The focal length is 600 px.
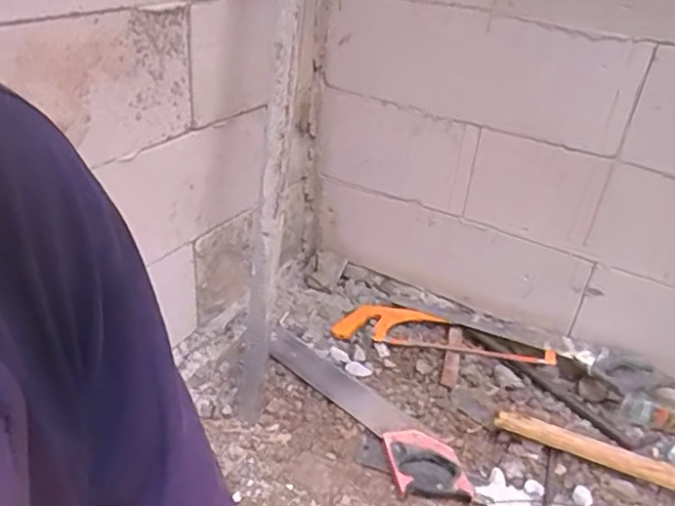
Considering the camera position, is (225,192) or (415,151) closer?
(225,192)

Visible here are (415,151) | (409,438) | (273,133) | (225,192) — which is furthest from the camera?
(415,151)

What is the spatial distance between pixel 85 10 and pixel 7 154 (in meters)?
0.632

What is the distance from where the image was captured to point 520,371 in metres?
1.167

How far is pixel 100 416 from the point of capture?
0.249m

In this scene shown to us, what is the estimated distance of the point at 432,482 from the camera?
93.4cm

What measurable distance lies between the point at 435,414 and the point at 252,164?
0.562m

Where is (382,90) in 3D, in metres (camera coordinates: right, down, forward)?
(0.088, -0.320, 1.184)

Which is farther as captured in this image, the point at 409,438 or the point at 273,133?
the point at 409,438

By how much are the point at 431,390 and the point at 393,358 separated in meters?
0.108

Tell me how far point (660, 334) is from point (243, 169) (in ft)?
2.677

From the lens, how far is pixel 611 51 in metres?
0.929

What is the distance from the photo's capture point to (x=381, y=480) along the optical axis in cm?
95.8

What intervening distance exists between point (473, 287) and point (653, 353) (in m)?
0.354

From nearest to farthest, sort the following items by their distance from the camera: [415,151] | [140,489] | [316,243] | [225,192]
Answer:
[140,489]
[225,192]
[415,151]
[316,243]

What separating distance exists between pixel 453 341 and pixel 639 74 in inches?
23.57

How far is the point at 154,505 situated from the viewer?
278 millimetres

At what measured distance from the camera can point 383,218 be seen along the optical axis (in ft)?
4.280

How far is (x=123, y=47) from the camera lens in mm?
809

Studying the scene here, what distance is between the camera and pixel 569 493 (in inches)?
37.50

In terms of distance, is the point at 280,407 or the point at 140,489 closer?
the point at 140,489

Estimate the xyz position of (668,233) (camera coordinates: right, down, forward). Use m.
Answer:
(0.573, -0.033, 1.042)

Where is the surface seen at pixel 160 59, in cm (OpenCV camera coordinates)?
(-25.5, -28.0, 87.1)
